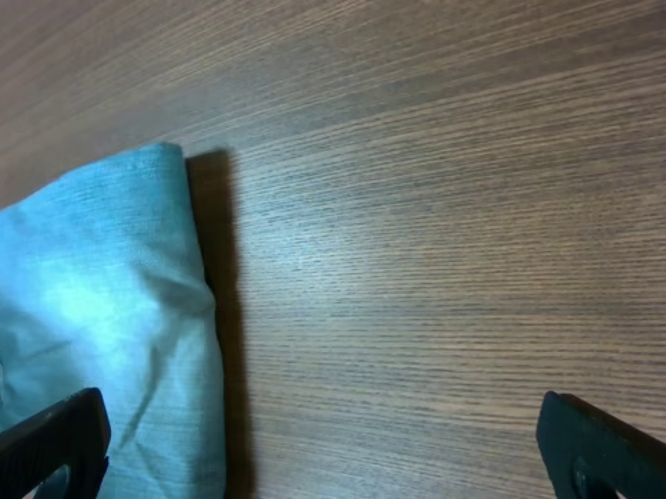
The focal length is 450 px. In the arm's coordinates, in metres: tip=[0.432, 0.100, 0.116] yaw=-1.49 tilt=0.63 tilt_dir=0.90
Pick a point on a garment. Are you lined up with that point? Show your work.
Garment: at (75, 305)
Where the gripper would land if lowered vertically: (462, 320)
Gap right in the image ≈ -0.237 m
Gap up in the image ≈ -0.006 m (measured in the arm's xy plane; from this camera angle, the point appears above the landing spot)
Image right, in the arm's axes = (cos(yaw), sin(yaw)) = (cos(-1.49), sin(-1.49)) = (0.081, -0.997)
Image up, in the arm's axes = (-sin(yaw), cos(yaw)) = (0.997, 0.081)
Move = gap right × image right + gap up × image up = -0.237 × (0.081, -0.997) + (-0.006) × (0.997, 0.081) = (-0.025, 0.236) m
Target = tip + move = (0.432, 0.100) + (-0.025, 0.236) = (0.407, 0.336) m
Length of the move = √((-0.025)² + 0.236²) = 0.237 m
Lined up (within 0.02 m)? 0.237 ≥ 0.02, so no
